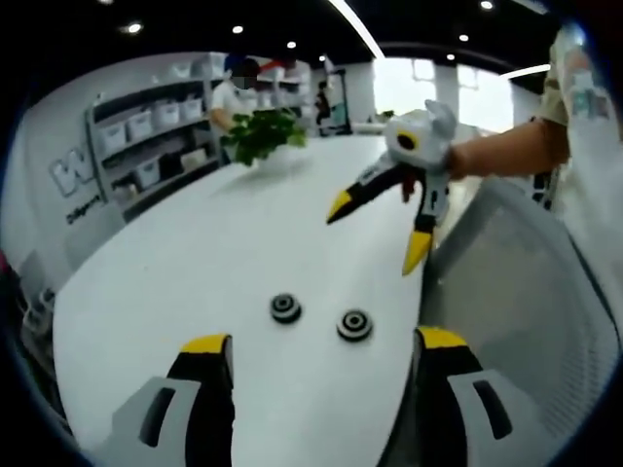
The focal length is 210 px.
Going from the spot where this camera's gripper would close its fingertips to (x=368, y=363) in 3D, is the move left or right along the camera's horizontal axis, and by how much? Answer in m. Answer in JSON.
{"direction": "right", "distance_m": 0.055}

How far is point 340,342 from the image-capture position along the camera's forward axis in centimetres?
23.1

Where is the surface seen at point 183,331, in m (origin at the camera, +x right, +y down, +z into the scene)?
(-0.211, 0.146, 0.252)

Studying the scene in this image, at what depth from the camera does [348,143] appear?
1336 millimetres

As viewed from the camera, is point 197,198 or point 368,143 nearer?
point 197,198

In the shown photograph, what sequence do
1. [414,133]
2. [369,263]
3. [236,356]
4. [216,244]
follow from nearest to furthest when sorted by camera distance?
[414,133] → [236,356] → [369,263] → [216,244]

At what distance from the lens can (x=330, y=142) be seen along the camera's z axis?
4.750 feet

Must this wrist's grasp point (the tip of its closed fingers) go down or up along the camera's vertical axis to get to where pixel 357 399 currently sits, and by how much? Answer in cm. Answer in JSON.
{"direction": "down", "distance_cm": 11.3}

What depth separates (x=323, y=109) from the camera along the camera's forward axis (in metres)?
3.44

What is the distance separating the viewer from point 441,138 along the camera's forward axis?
0.17 meters

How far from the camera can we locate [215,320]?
271 mm

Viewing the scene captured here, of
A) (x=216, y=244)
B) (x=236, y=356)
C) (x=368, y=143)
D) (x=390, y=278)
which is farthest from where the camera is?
(x=368, y=143)

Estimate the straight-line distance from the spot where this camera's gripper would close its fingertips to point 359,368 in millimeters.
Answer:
131

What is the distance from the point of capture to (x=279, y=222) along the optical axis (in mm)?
494

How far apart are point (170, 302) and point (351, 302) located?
0.33 meters

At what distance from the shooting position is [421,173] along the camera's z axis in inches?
8.90

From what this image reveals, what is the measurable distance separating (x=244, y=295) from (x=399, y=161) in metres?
0.30

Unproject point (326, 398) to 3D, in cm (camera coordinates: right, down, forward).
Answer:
(1.0, 17.1, 17.4)

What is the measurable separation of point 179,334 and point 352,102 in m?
5.46

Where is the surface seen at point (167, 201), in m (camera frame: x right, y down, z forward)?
(-0.756, -0.187, 0.835)

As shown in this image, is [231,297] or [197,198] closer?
[231,297]

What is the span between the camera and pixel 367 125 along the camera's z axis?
9.583 ft

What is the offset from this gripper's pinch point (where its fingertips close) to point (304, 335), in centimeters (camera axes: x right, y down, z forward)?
(-2.1, 6.5, 13.0)

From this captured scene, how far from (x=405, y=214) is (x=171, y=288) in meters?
0.54

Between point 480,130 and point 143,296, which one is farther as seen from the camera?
point 480,130

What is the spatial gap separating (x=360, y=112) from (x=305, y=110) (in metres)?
1.53

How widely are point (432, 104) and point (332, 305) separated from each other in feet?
0.95
